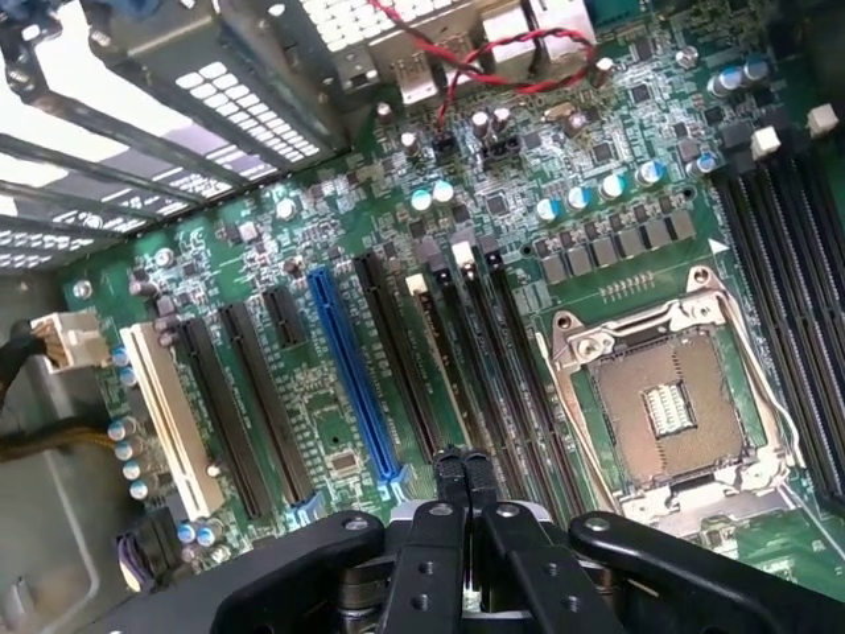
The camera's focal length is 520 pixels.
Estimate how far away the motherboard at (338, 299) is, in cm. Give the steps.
Real size: about 30.8 cm
Opposite edges: (66, 299), (800, 299)
Size in pixels = 800 - 66 = 734 px
Depth = focal length * real size / size in pixels = 520 * 30.8 / 734 = 21.8 cm
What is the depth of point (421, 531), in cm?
10.1
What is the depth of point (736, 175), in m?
0.186
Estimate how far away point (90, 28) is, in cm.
10.7
